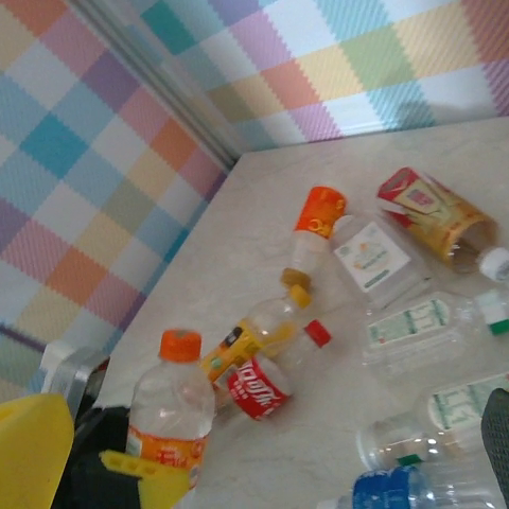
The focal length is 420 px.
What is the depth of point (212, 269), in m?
0.750
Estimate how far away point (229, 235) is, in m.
0.786
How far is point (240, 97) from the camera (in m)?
0.802
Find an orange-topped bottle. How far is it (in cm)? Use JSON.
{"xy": [316, 217], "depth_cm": 56.9}
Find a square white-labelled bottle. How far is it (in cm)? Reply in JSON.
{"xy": [370, 255], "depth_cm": 47.5}
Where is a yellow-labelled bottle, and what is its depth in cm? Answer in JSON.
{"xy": [239, 344], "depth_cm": 51.0}
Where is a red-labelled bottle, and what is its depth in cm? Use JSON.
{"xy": [260, 388], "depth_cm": 45.6}
